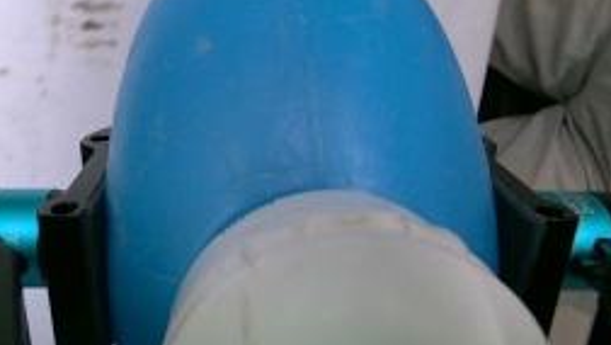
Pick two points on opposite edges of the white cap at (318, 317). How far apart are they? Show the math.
Actual size ≈ 3.9 cm
Edges: (173, 317), (529, 317)
Apparent size = 529 - 173 = 356 px
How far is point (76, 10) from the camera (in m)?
0.313
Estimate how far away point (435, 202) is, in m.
0.078
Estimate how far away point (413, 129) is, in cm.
8.0
